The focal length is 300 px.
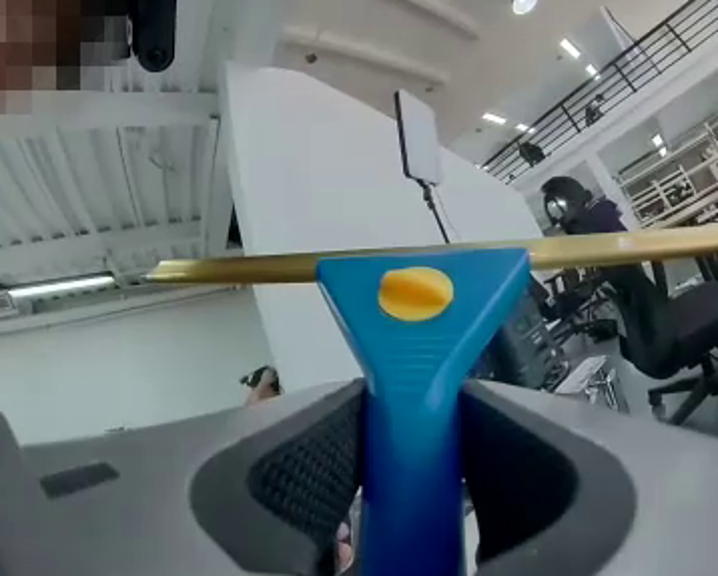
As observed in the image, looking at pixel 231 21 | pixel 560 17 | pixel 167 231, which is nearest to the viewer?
pixel 231 21

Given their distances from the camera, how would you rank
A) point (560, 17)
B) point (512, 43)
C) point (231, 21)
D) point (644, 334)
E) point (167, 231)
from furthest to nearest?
1. point (512, 43)
2. point (560, 17)
3. point (167, 231)
4. point (231, 21)
5. point (644, 334)

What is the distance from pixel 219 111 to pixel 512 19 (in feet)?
21.32

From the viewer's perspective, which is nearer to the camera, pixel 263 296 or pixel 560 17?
pixel 263 296

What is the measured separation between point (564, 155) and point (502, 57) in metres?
2.94

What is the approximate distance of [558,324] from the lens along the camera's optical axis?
8.627ft

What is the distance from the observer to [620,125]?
11.003 feet

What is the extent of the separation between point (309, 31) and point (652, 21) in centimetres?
640.8

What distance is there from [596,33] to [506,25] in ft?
6.68

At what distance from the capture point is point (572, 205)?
0.85m

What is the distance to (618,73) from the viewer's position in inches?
131.09

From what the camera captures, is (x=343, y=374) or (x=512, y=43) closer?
(x=343, y=374)

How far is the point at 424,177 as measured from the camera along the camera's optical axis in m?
1.17

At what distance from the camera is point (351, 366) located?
44.42 inches

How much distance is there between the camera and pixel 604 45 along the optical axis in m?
3.93

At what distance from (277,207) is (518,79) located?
22.709ft

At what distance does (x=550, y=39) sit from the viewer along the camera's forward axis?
13.635 ft

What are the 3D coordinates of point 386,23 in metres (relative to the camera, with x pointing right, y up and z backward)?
(0.336, 5.024, -4.513)

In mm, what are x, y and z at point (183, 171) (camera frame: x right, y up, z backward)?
(-1511, 926, -2338)

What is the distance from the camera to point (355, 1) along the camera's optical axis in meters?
3.98

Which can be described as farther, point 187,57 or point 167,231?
point 167,231

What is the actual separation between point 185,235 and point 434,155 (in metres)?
2.88

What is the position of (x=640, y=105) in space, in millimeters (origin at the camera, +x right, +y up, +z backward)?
(4385, 2790, -2984)
